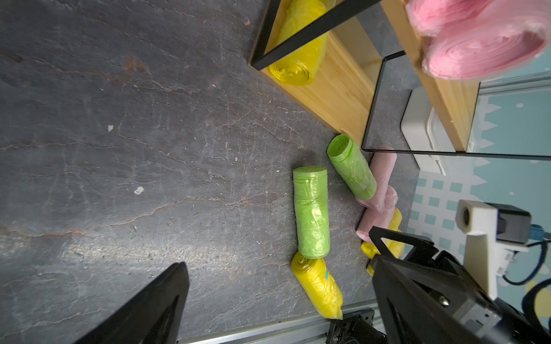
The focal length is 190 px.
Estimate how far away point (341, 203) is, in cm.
40.0
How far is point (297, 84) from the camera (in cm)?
26.0
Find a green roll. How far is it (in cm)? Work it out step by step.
Pixel: (308, 176)
Endpoints: (295, 213), (328, 211)
Size in the image = √((328 - 295)² + (213 - 211)²) = 33 px
Actual size ≈ 5.1 cm
Depth = focal length × actual size / size in the image = 190 × 5.1 / 33 = 29.4 cm
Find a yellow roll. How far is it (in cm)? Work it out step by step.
Pixel: (310, 271)
Endpoints: (306, 293), (333, 277)
Size in the image = √((333 - 306)² + (293 - 277)²) = 31 px
Actual size ≈ 5.2 cm
Depth = focal length × actual size / size in the image = 190 × 5.2 / 31 = 31.9 cm
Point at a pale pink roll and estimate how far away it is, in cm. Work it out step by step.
Pixel: (376, 219)
Endpoints: (359, 237), (397, 197)
Size in the image = √((397 - 359)² + (237 - 197)²) = 55 px
Actual size ≈ 12.5 cm
Depth = focal length × actual size / size in the image = 190 × 12.5 / 55 = 43.2 cm
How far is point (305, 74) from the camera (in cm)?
23.9
